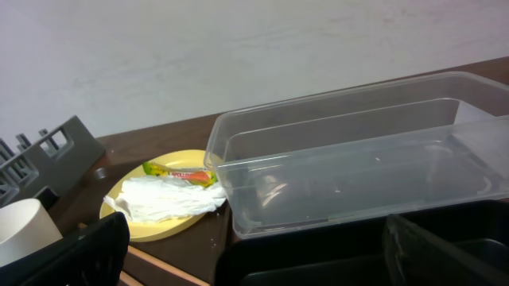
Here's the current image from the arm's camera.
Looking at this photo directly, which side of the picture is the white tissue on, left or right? left
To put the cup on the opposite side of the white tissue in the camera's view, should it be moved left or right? right
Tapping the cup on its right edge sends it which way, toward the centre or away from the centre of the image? away from the centre
